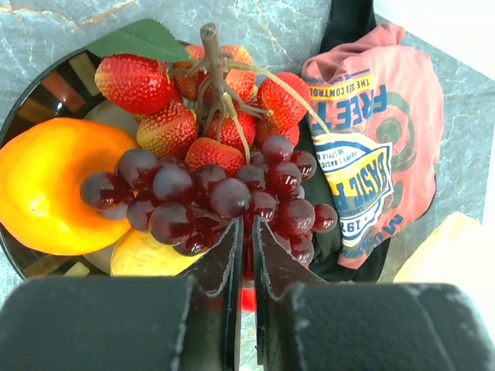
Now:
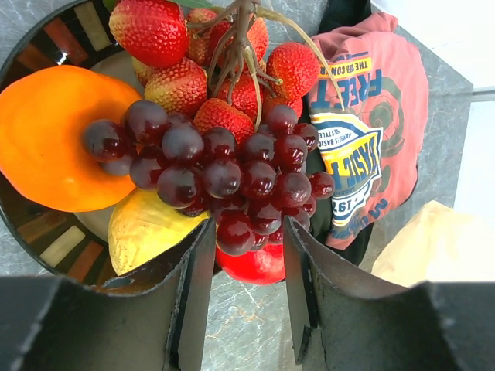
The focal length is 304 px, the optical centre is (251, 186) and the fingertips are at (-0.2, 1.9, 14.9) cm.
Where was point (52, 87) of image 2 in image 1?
[44, 144]
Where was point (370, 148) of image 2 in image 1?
[378, 164]
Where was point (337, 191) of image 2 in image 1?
[344, 212]
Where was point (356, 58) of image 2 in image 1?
[357, 76]
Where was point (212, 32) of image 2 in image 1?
[198, 74]
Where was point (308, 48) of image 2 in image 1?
[297, 77]
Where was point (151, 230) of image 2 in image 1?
[147, 269]
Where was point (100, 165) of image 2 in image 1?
[98, 213]
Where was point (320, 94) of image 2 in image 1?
[320, 116]
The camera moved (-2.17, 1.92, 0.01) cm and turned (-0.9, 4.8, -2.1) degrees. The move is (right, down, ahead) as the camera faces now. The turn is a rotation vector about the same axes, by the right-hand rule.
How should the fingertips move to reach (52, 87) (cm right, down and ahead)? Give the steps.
Match in image 1: (44, 144)
Lens distortion: small
Corrected for the turn = (44, 144) rotated by (0.9, -4.8, 2.1) degrees = (6, 128)
Disparity in x = 6 − 52 = -46 px
Pixels from centre = 6 − 251 = -245 px
Depth = (focal length × move right − pixels from centre × move ahead) / disparity = (304 × (-2.17) − (-245) × 0.01) / (-46) = (-659.68 − (-2.45)) / (-46) = -657.23 / (-46) = 14.3 cm
Right of the camera = (x − centre x) × depth / focal length = (52 − 251) × 14.3 / 304 = -9.4 cm
Down from the camera = (y − centre y) × depth / focal length = (87 − 186) × 14.3 / 304 = -4.7 cm
Offset = (right, down, depth) − fingertips = (-9.4, -4.7, 14.3) − (-0.2, 1.9, 14.9) = (-9.2, -6.6, -0.6) cm
Between the fingers? no
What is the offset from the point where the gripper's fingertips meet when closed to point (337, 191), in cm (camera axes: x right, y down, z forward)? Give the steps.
Match in image 1: (344, 212)
Lens distortion: small
Corrected for the turn = (344, 212) rotated by (0.9, -4.8, 2.1) degrees = (316, 210)
Disparity in x = 316 − 337 = -21 px
Pixels from centre = 316 − 251 = 65 px
Depth = (focal length × move right − pixels from centre × move ahead) / disparity = (304 × (-2.17) − 65 × 0.01) / (-21) = (-659.68 − 0.65) / (-21) = -660.33 / (-21) = 31.4 cm
Right of the camera = (x − centre x) × depth / focal length = (337 − 251) × 31.4 / 304 = 8.9 cm
Down from the camera = (y − centre y) × depth / focal length = (191 − 186) × 31.4 / 304 = 0.5 cm
Offset = (right, down, depth) − fingertips = (8.9, 0.5, 31.4) − (-0.2, 1.9, 14.9) = (9.1, -1.4, 16.5) cm
Between the fingers? no
